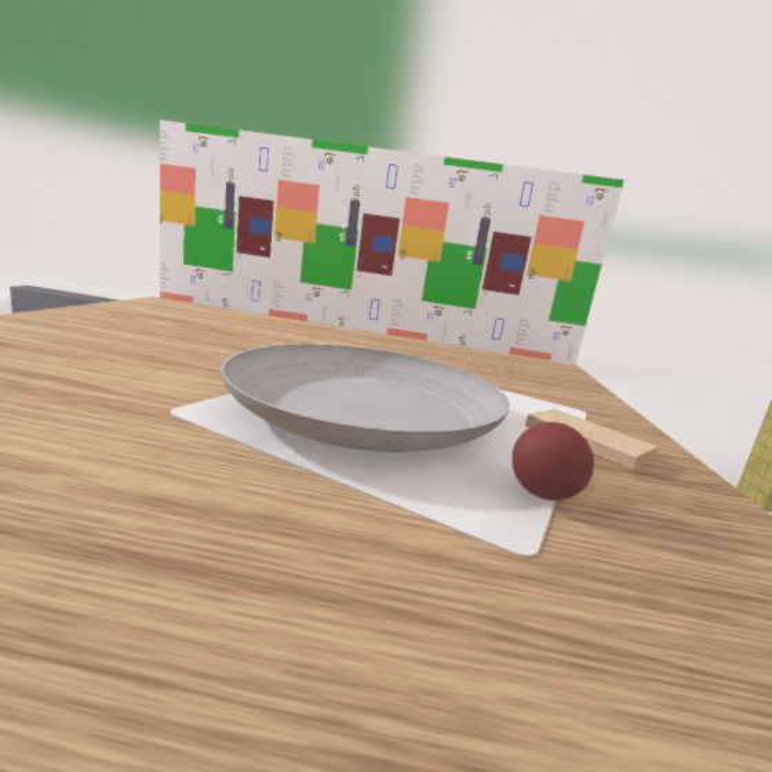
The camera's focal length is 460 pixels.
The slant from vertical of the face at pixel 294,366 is 54°.
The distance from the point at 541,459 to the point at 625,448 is 0.16 meters.
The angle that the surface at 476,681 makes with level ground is 0°.
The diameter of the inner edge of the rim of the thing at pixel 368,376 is 0.26 meters.
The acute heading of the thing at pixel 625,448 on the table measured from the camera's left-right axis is 49°.
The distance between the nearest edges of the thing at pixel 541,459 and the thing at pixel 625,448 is 0.09 meters.
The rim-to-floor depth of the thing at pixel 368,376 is 0.03 meters.
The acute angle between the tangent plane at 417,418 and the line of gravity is 90°.
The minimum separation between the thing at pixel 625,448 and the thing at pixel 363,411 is 0.04 meters.
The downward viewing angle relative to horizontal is 16°.
